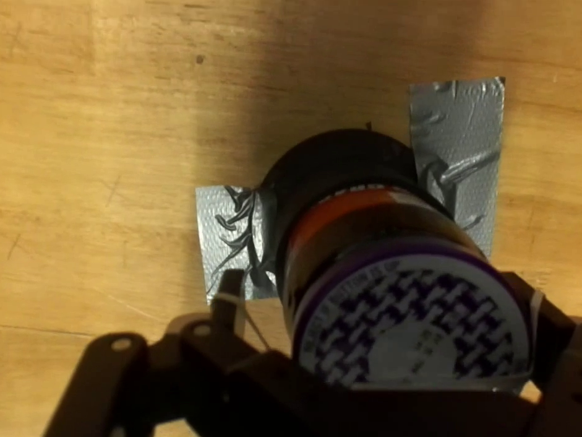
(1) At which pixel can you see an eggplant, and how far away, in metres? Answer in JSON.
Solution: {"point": null, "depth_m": null}
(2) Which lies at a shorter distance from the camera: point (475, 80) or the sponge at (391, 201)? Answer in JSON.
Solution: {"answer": null}
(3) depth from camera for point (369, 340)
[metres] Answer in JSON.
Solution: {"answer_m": 0.127}
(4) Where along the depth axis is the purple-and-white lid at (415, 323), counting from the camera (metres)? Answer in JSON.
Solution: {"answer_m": 0.125}
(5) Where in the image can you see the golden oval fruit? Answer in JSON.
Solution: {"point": null}
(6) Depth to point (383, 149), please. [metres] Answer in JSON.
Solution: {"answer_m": 0.235}
